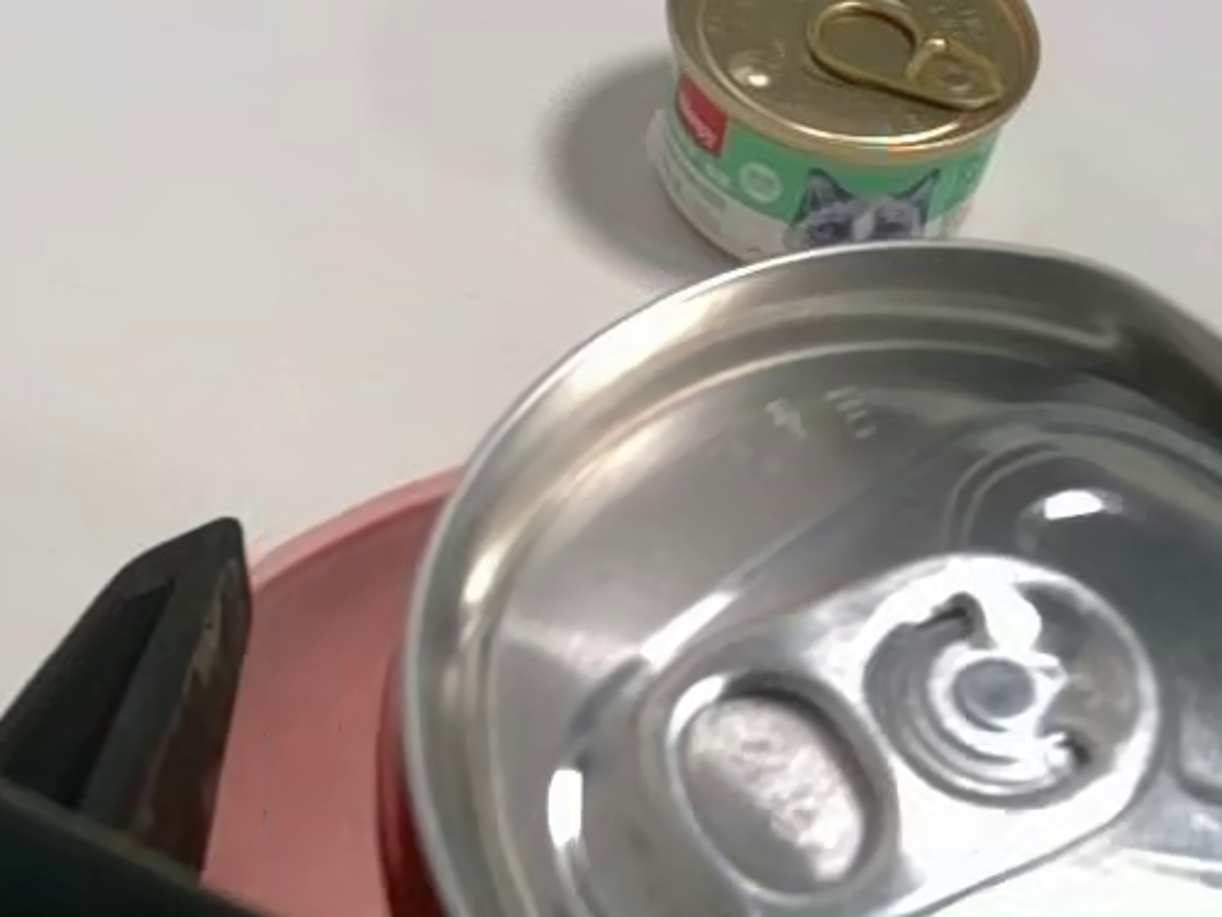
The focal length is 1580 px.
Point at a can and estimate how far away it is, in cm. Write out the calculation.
Position in the image: (852, 25)
Edges: (675, 66), (1014, 111)
Size in pixels = √((1014 - 675)² + (111 - 66)²) = 342 px
Actual size ≈ 5.9 cm
Depth = focal length × actual size / size in pixels = 1580 × 5.9 / 342 = 27.3 cm
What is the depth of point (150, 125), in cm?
30.3
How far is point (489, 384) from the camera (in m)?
0.275
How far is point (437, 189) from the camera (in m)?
0.299
